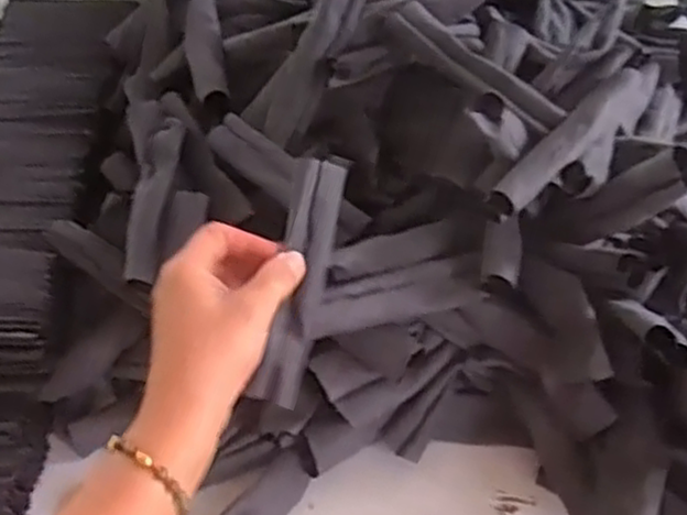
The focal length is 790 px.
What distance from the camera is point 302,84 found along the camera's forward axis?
60.9 cm

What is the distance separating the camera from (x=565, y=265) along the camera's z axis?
20.54 inches

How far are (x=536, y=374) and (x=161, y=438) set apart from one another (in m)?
0.282

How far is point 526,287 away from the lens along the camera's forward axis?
1.818ft

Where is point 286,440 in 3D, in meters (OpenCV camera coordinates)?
(-0.041, 0.130, 0.565)

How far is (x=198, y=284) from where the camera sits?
1.414 feet

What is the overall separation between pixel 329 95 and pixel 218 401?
0.301m

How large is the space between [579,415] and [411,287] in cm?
14.0

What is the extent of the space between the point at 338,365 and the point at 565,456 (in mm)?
164

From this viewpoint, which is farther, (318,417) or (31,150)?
(31,150)

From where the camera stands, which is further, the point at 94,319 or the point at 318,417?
the point at 94,319

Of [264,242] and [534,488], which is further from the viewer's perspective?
[534,488]

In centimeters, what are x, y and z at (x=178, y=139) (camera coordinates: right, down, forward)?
(-13.4, -9.6, 63.3)

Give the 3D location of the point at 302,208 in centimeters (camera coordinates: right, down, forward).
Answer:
(-2.5, -3.0, 47.6)

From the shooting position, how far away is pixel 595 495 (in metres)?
0.516

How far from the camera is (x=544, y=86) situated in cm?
58.4

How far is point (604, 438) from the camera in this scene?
1.760 ft

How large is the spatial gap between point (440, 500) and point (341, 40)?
34.7cm

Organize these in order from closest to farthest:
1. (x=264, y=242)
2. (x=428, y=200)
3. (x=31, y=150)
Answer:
(x=264, y=242), (x=428, y=200), (x=31, y=150)

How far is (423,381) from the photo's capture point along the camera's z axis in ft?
1.891

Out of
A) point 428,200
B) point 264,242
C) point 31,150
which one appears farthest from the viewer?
point 31,150

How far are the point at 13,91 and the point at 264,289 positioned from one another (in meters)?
0.535

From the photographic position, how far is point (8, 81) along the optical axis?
0.820 m
